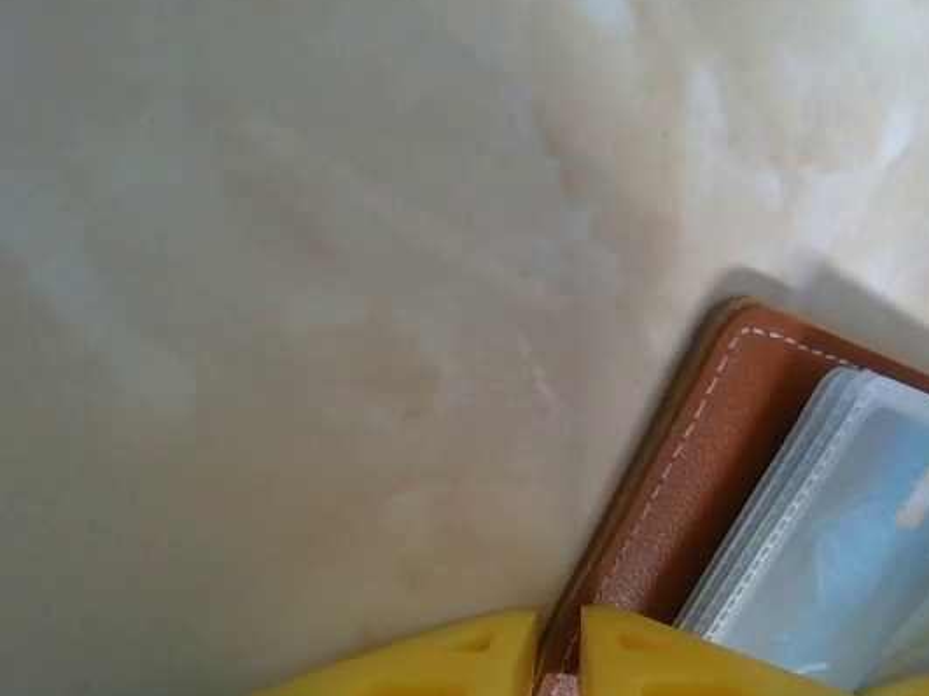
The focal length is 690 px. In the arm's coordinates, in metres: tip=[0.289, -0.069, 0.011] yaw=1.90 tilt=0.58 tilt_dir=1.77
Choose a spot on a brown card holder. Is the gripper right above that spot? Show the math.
Brown card holder: pixel (756, 362)
Going straight down, the gripper lands at: (554, 636)
Error right in the picture ~ 0.026 m
Error up in the picture ~ 0.036 m
Picture right, in the arm's axes = (cos(yaw), sin(yaw)) = (cos(1.90), sin(1.90)) = (-0.323, 0.946)
Picture up, in the arm's axes = (-sin(yaw), cos(yaw)) = (-0.946, -0.323)
Move = error right * picture right + error up * picture up = 0.026 * (-0.323, 0.946) + 0.036 * (-0.946, -0.323) = (-0.042, 0.013) m
Goal = tip + move = (0.289, -0.069) + (-0.042, 0.013) = (0.247, -0.056) m
Length of the move = sqrt((-0.042)**2 + 0.013**2) = 0.044 m
Lined up (within 0.02 m)? 0.044 >= 0.02, so no
